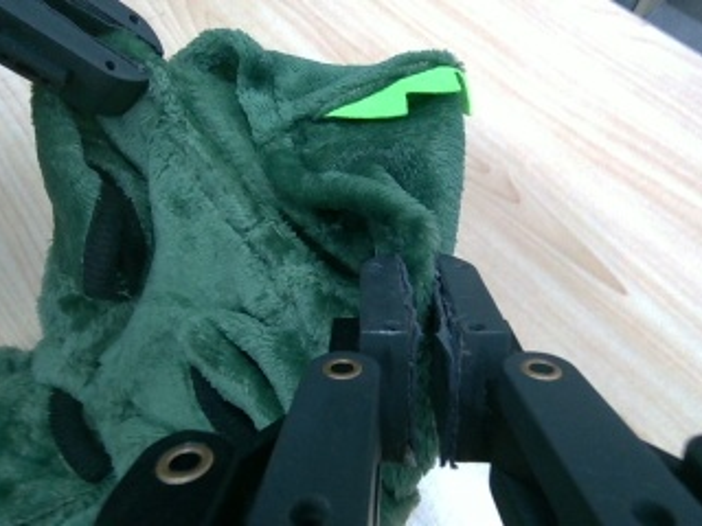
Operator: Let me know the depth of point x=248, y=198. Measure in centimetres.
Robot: 12.0 cm
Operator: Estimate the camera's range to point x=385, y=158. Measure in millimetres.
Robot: 113 mm
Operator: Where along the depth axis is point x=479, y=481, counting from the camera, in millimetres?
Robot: 195 mm
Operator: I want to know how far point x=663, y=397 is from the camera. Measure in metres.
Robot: 0.208 m
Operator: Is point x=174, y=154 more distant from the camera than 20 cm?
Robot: no
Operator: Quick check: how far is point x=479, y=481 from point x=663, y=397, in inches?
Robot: 3.7 in
